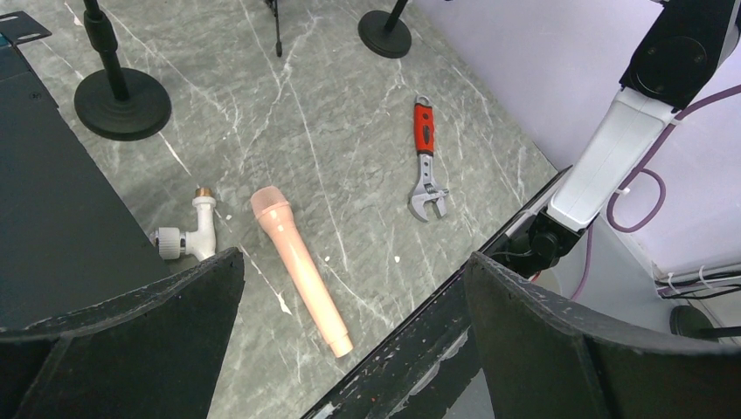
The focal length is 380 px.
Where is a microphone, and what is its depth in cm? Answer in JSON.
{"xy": [271, 207], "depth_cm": 47.6}
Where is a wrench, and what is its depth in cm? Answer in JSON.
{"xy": [428, 192], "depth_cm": 61.5}
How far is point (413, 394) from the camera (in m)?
0.49
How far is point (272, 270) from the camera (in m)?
0.49
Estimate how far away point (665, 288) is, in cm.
73.1
